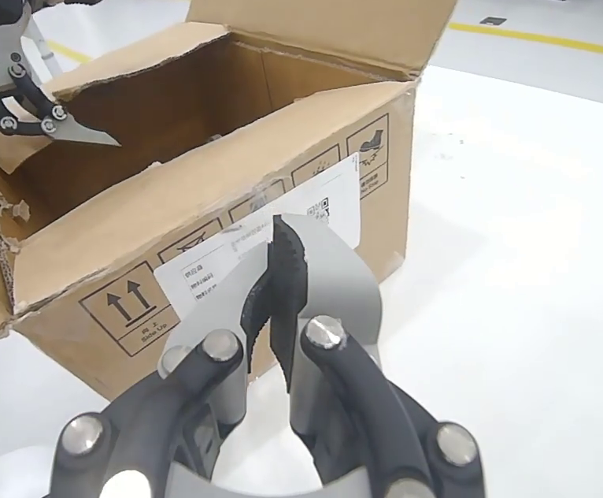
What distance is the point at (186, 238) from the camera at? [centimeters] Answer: Approx. 16.9 centimeters
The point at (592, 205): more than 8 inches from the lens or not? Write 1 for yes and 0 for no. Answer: 1
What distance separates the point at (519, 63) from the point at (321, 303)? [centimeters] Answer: Approx. 214.0 centimeters
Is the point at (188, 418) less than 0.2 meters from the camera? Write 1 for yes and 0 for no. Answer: 1
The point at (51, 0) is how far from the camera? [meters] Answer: Approx. 0.247 meters
